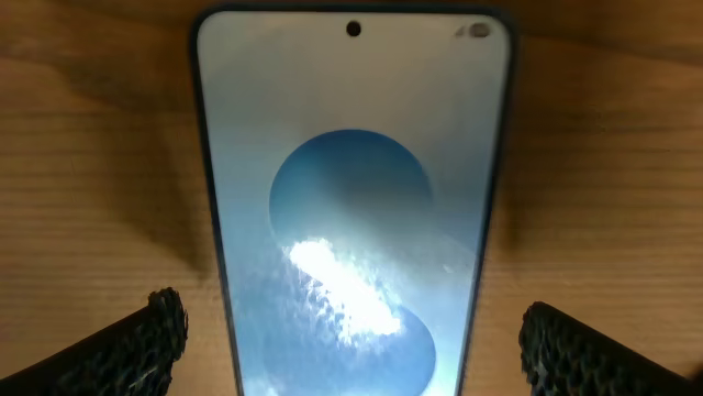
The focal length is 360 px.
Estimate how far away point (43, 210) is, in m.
0.101
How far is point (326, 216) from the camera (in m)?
0.102
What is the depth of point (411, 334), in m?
0.119
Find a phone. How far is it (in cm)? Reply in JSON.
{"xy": [353, 92], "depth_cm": 9.1}
